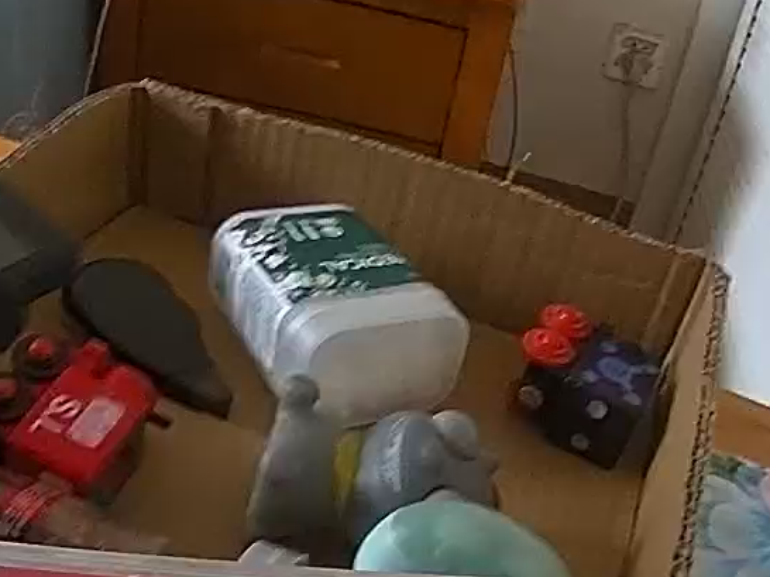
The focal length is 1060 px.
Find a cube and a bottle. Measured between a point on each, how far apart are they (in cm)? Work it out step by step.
Cube: pixel (590, 394), depth ≈ 34.3 cm
Bottle: pixel (336, 295), depth ≈ 34.2 cm
Gap in the image plane ≈ 9.3 cm
Depth gap = 34.3 - 34.2 = 0.1 cm
Straight-line distance = sqrt(gap in the image plane^2 + depth gap^2) = sqrt(9.3^2 + 0.1^2) = 9.3 cm
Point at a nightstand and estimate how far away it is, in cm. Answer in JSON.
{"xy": [322, 6], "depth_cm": 108.9}
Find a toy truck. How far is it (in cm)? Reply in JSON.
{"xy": [75, 415], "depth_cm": 30.6}
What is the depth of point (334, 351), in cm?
32.9
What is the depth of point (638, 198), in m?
1.521
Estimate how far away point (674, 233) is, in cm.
145.9
